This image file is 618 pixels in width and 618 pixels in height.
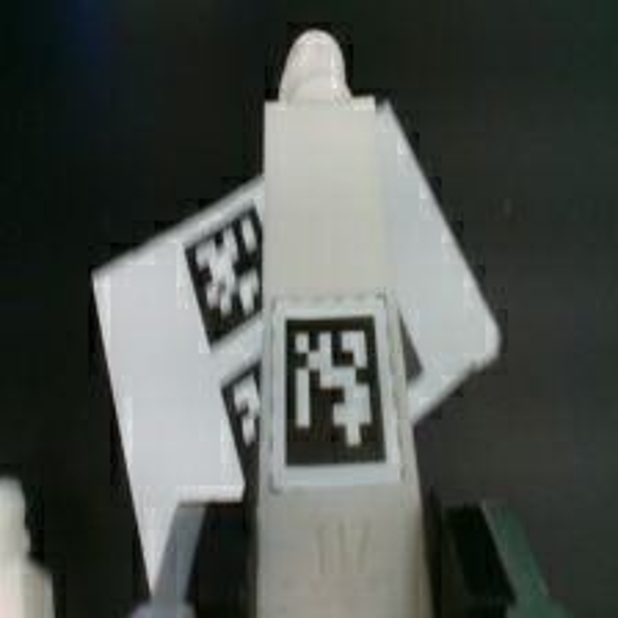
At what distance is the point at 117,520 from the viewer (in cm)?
21.7

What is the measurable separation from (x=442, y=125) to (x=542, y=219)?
0.073 meters

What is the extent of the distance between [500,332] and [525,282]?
28mm

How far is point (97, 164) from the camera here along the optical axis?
27.6 cm

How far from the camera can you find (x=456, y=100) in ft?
1.017

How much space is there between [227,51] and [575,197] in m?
0.244

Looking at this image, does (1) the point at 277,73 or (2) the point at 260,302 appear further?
(1) the point at 277,73

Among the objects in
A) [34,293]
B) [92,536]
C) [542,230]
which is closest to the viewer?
[92,536]

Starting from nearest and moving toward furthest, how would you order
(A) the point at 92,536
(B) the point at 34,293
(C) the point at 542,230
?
(A) the point at 92,536
(B) the point at 34,293
(C) the point at 542,230

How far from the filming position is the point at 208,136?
0.942ft

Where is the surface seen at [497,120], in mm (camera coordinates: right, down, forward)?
(130, -73, 307)

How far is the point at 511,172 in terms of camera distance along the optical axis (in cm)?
29.6

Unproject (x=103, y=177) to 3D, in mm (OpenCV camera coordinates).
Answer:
(-131, -44, 273)

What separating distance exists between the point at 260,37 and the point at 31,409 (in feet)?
0.648

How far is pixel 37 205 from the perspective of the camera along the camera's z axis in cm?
26.4

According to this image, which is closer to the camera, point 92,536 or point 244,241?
point 92,536

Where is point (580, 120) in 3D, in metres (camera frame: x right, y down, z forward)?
(0.191, -0.074, 0.313)

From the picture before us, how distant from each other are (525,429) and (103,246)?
250mm

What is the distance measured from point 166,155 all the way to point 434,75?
0.189 m

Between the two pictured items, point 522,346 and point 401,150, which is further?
point 401,150

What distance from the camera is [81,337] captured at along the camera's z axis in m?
0.242

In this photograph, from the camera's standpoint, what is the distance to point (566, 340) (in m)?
0.262

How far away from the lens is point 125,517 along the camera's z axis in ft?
0.713
